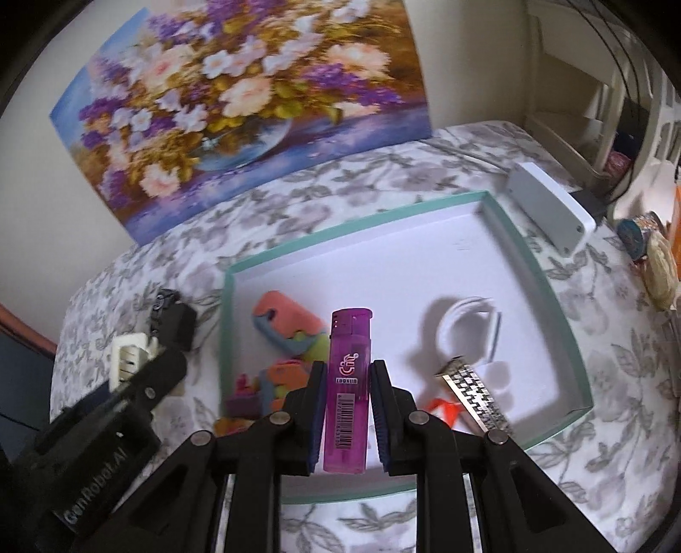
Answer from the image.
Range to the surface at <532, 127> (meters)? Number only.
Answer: 0.34
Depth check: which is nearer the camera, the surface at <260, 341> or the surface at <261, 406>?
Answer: surface at <261, 406>
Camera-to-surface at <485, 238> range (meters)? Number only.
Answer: 0.24
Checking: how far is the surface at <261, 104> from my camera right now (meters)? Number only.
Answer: 0.27
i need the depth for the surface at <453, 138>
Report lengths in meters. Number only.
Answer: 0.33
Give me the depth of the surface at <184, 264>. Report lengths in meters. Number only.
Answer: 0.34
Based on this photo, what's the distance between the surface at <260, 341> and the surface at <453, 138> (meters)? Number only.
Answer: 0.40
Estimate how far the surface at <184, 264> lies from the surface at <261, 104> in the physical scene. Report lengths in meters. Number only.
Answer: 0.26
